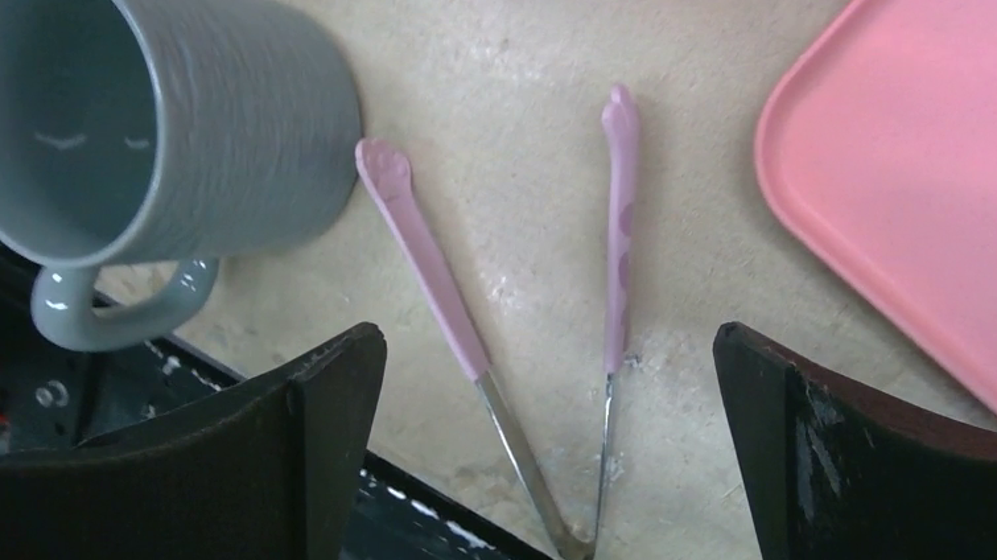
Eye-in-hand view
Operator: Should the gripper move to the right or to the left in order to pull away from the pink tray seen at (930, 151)?
Robot: left
Operator: Is the lilac handle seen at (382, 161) within reach for the gripper fingertips if they can only go 0.06 m in a straight line? Write 1 for yes and 0 for no.
Robot: 0
Operator: Can you tell me whether moving the gripper 0.04 m forward would bring its fingertips beyond the pink tray seen at (930, 151)? Write 1 for yes and 0 for no.
Robot: 0
